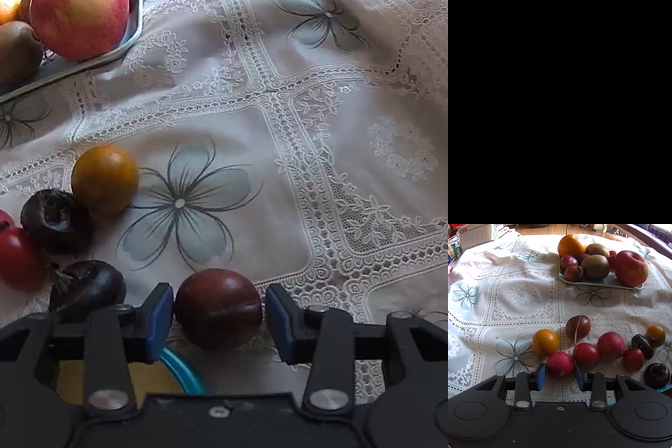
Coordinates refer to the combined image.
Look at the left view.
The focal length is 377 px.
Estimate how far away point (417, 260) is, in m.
0.16
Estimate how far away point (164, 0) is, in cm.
27.9
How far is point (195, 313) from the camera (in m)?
0.13
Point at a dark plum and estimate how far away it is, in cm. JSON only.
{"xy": [219, 307], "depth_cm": 12.5}
